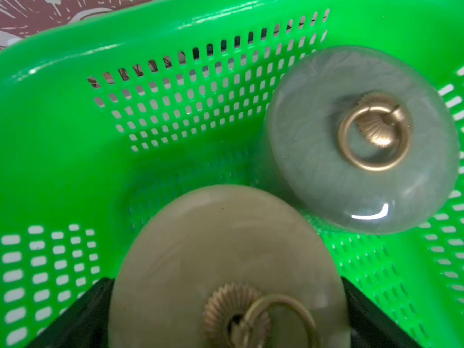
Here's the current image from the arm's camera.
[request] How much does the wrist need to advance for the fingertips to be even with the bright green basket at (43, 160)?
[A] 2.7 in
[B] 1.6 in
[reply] [B] 1.6 in
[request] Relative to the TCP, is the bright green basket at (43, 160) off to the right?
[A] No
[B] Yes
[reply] [A] No
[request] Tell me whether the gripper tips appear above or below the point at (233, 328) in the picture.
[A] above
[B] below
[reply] [A] above
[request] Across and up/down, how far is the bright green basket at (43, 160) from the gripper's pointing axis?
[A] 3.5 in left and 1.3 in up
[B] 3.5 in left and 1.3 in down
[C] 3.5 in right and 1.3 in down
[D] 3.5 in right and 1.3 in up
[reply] [A] 3.5 in left and 1.3 in up
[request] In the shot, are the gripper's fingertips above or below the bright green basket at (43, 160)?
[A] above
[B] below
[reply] [B] below
